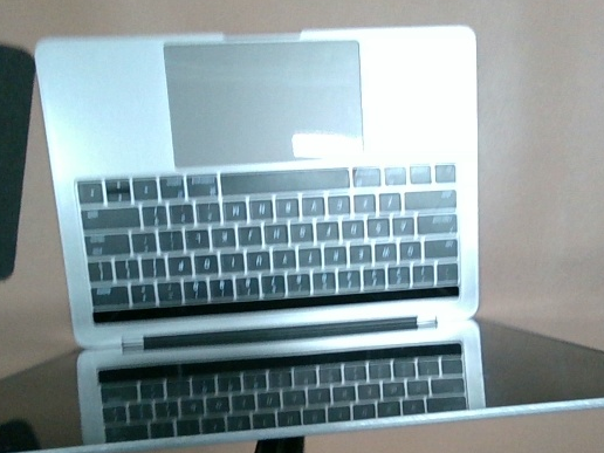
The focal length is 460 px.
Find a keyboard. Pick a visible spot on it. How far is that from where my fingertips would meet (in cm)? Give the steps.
Where the fingertips would meet: pixel (283, 451), depth ≈ 16.4 cm
Keyboard: pixel (163, 400), depth ≈ 25.0 cm
Ahead = object depth - fingertip depth = 25.0 - 16.4 = 8.6 cm
Right of the fingertips ≈ -7.2 cm
Down from the fingertips ≈ 0.5 cm
Distance = sqrt(ahead^2 + right^2 + down^2) = sqrt(8.6^2 + (-7.2)^2 + 0.5^2) = 11.2 cm
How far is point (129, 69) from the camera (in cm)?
30.6
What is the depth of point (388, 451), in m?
0.366
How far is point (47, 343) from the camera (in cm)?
33.2
